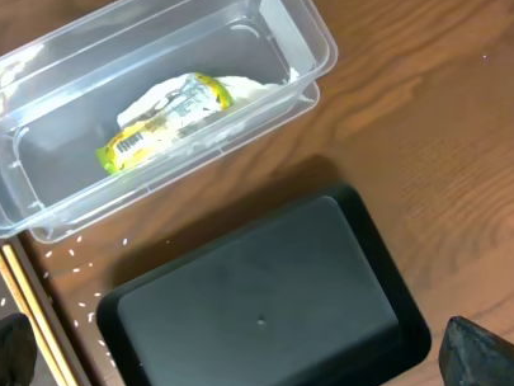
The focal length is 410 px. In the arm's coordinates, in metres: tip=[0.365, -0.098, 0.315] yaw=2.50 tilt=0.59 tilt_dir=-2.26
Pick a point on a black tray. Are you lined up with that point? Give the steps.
Black tray: at (257, 332)
Going straight down, the gripper lands at: (221, 286)
Gap right in the picture ≈ 0.036 m
Gap up in the picture ≈ -0.044 m
Picture right, in the arm's axes = (cos(yaw), sin(yaw)) = (cos(2.50), sin(2.50)) = (-0.801, 0.598)
Picture up, in the arm's axes = (-sin(yaw), cos(yaw)) = (-0.598, -0.801)
Move = gap right · picture right + gap up · picture up = 0.036 · (-0.801, 0.598) + (-0.044) · (-0.598, -0.801) = (-0.003, 0.057) m
New position = tip + move = (0.365, -0.098) + (-0.003, 0.057) = (0.362, -0.041) m
Distance to move = √((-0.003)² + 0.057²) = 0.057 m
Lined up (within 0.02 m)? 0.057 ≥ 0.02, so no
